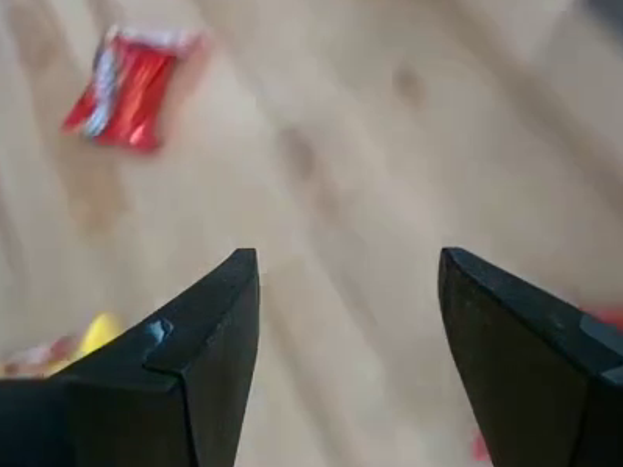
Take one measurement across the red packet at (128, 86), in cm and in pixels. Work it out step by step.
Physical size: about 7.5 cm
Edges: (107, 144), (149, 31)
Size in the image = sqrt((149 - 107)^2 + (144 - 31)^2) = 121 px
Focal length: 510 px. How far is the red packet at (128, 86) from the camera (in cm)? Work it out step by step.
Depth = focal length * physical size / size in the image = 510 * 7.5 / 121 = 31.6 cm
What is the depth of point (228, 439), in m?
0.080
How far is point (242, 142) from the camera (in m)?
0.288
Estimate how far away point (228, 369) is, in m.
0.077
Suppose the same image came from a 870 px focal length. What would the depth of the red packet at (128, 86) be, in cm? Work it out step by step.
Depth = focal length * physical size / size in the image = 870 * 7.5 / 121 = 53.9 cm
